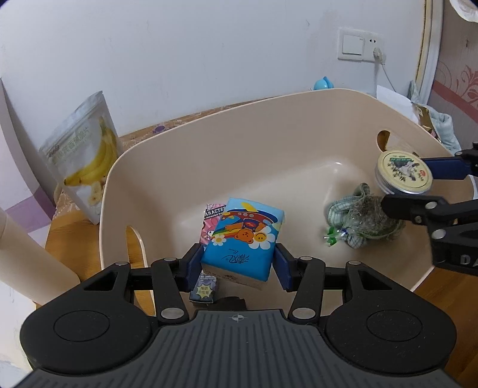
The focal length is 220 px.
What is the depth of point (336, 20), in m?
0.362
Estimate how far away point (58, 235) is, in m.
0.275
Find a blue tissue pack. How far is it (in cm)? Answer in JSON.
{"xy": [239, 251], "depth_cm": 13.7}
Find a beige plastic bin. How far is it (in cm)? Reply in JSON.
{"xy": [294, 152], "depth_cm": 27.2}
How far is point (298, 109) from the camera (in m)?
0.233
